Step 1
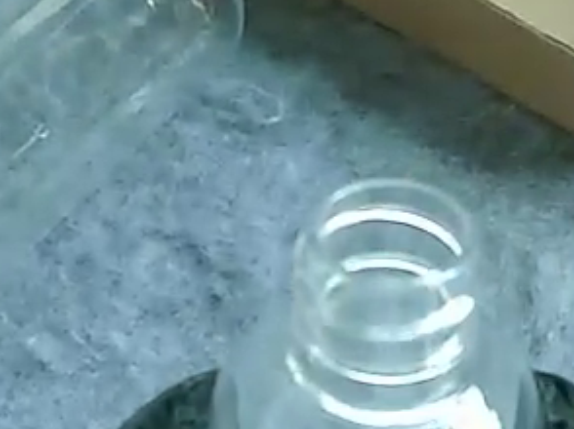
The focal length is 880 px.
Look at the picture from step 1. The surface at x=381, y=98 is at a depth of 22.9 centimetres.
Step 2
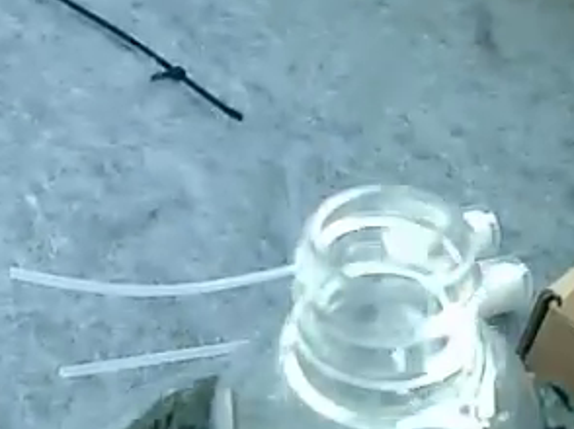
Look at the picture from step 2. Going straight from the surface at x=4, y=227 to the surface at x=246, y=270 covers 7.6 centimetres.
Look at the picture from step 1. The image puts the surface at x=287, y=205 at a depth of 22.1 centimetres.
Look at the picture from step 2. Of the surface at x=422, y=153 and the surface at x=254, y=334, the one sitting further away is the surface at x=422, y=153.
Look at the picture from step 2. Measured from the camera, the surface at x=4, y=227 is 28.8 centimetres away.
